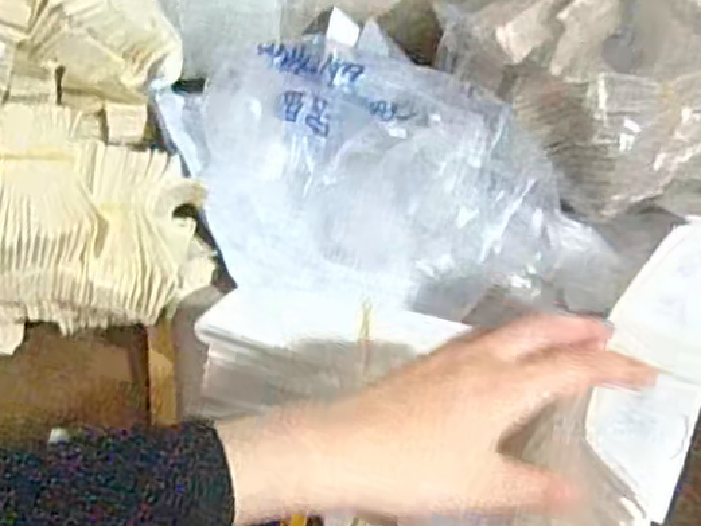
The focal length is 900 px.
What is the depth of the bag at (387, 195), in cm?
67.8
